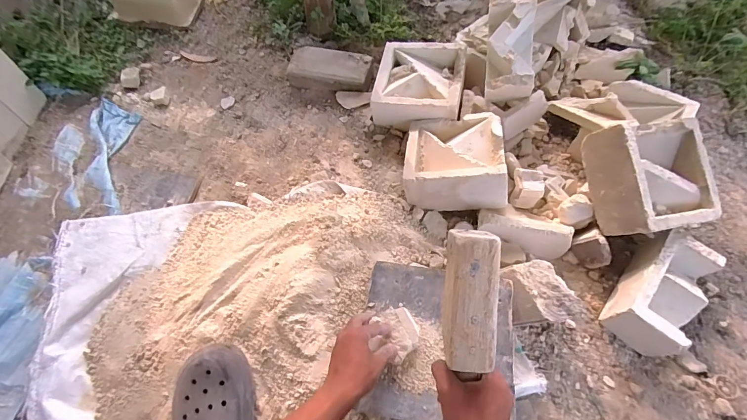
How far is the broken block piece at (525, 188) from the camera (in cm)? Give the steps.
Edge pixels: (526, 169), (526, 209)
Real size ≈ 8.6 cm
Size in pixels = 209 − 169 = 40 px
Focal length ≈ 370 px
Depth = focal length × real size ÷ size in pixels = 370 × 8.6 ÷ 40 = 79.5 cm
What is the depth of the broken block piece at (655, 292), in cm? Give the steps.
Edge pixels: (695, 239), (634, 349)
Real size ≈ 22.6 cm
Size in pixels = √((695 − 634)² + (349 − 239)²) = 126 px
Depth = focal length × real size ÷ size in pixels = 370 × 22.6 ÷ 126 = 66.4 cm
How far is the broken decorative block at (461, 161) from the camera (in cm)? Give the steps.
Edge pixels: (403, 168), (506, 168)
Real size ≈ 21.9 cm
Size in pixels = 506 − 403 = 103 px
Depth = focal length × real size ÷ size in pixels = 370 × 21.9 ÷ 103 = 78.7 cm
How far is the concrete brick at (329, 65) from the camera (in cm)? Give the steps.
Edge pixels: (287, 66), (372, 75)
Real size ≈ 22.7 cm
Size in pixels = √((372 − 287)² + (75 − 66)²) = 85 px
Depth = focal length × real size ÷ size in pixels = 370 × 22.7 ÷ 85 = 98.8 cm
